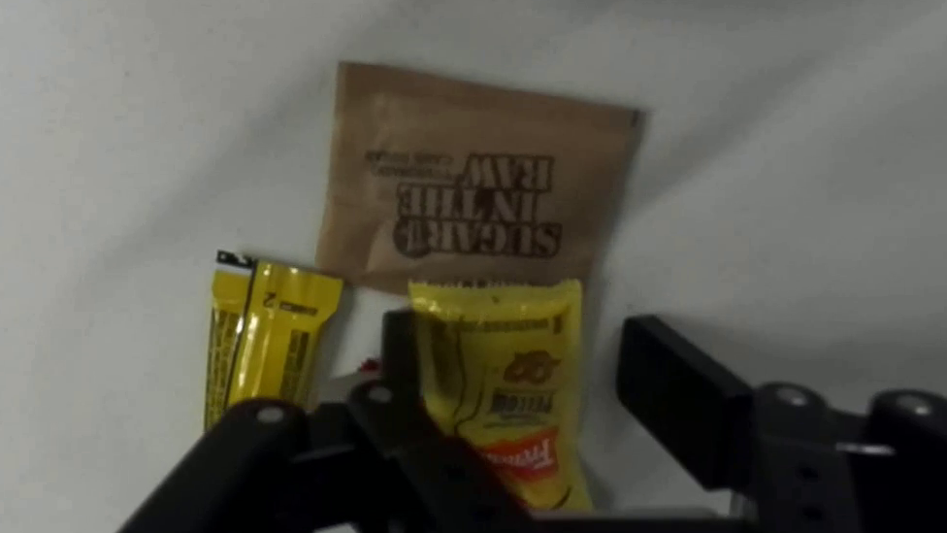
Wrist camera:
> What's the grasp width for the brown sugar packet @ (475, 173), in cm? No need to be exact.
4 cm
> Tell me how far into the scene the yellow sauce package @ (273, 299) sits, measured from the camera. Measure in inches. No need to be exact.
7 in
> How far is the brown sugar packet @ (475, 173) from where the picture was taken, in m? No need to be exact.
0.16 m
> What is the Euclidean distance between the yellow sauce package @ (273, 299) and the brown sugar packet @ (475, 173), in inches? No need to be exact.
2 in
